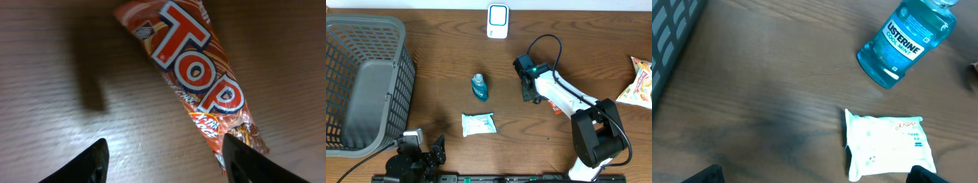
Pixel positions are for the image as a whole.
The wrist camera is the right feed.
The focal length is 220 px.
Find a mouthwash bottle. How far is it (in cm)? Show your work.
Location: (908, 37)
Edge pixels: (897, 6), (940, 42)
Span in pixels = sqrt((940 - 897)^2 + (42 - 6)^2) = 56 px
Real span: about 6.6 cm
Distance from the camera = focal length * real span / span in pixels = 220 * 6.6 / 56 = 25.9 cm
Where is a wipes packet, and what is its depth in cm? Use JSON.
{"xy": [890, 147], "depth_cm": 27.0}
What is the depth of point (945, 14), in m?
0.237
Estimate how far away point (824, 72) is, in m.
0.326
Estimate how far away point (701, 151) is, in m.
0.232
